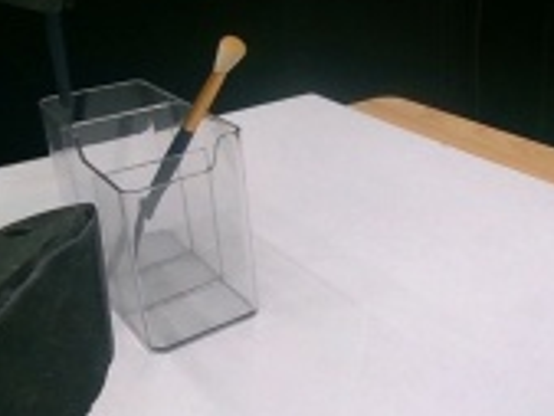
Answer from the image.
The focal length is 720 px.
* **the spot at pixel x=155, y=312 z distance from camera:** 34.9 cm
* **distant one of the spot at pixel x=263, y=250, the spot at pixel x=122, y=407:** the spot at pixel x=263, y=250
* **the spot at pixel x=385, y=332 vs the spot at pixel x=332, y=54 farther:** the spot at pixel x=332, y=54
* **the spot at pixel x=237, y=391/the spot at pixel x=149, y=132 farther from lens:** the spot at pixel x=149, y=132
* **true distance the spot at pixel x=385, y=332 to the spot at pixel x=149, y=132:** 16.6 cm
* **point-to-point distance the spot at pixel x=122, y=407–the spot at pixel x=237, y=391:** 4.9 cm
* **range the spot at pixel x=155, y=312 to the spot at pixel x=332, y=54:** 124.2 cm
